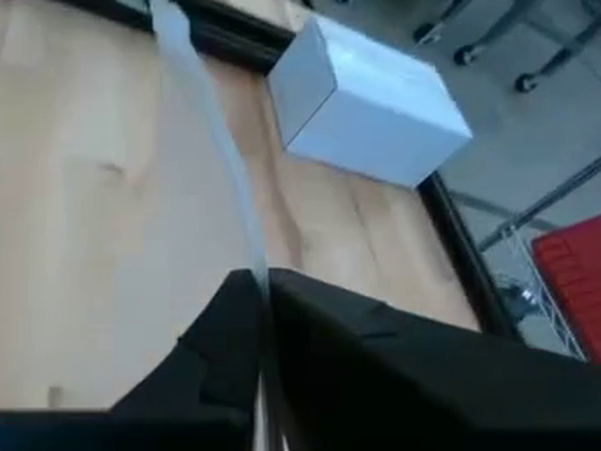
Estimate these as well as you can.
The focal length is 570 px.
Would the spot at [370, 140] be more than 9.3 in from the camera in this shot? Yes
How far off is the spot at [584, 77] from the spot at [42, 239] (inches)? 196.5
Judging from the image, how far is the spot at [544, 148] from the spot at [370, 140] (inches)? 120.7
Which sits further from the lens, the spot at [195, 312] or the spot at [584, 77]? spot at [584, 77]
